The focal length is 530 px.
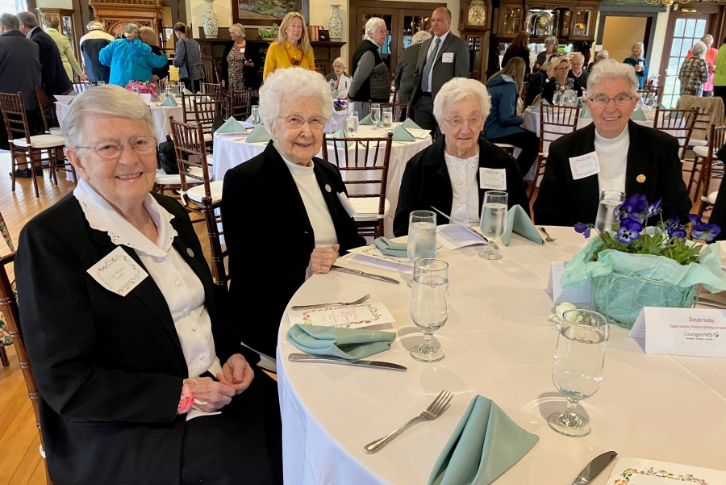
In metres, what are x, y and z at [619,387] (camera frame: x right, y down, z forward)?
(0.53, 0.30, 1.08)

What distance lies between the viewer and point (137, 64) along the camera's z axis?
688 centimetres

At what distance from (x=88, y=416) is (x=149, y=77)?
6.82m

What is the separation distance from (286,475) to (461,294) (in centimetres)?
68

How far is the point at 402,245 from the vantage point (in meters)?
1.82

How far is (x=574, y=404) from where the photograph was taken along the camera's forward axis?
1.00 m

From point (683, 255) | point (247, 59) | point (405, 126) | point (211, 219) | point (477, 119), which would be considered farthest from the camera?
point (247, 59)

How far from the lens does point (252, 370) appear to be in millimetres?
1550

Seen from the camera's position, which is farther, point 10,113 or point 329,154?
point 10,113

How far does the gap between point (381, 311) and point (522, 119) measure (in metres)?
4.91

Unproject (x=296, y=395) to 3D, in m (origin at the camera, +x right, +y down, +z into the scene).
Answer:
(-0.13, 0.30, 1.04)

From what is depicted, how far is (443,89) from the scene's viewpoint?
2564 mm

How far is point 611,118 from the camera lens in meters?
2.50

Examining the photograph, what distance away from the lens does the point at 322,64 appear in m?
11.5

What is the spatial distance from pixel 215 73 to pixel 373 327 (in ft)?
36.6

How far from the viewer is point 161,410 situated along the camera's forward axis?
1.28 metres

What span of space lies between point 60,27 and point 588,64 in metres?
11.5

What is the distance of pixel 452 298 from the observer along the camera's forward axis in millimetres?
1489

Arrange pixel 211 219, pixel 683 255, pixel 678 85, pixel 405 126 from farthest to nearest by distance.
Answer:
pixel 678 85 > pixel 405 126 > pixel 211 219 > pixel 683 255

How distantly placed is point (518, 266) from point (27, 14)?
726 centimetres

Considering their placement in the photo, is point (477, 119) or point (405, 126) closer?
point (477, 119)

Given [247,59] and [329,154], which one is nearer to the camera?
[329,154]

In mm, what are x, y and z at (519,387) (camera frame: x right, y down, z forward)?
(319, 296, 1072)
